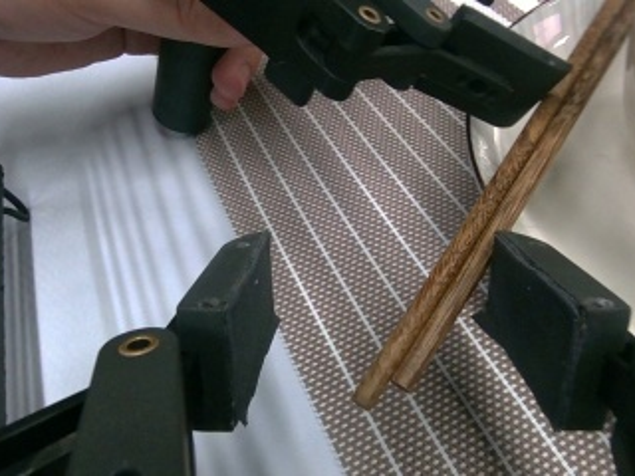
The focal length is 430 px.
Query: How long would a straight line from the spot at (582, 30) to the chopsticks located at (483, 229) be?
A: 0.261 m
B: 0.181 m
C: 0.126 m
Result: C
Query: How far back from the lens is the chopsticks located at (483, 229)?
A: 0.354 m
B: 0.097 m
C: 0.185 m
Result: B
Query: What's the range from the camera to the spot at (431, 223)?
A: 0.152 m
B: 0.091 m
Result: A
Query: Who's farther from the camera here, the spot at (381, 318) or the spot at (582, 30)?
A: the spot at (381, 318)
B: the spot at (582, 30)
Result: B
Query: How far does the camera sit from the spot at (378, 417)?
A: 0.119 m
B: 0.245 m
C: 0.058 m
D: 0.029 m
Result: A
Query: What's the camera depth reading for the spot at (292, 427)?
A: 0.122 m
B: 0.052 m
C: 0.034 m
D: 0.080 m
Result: A
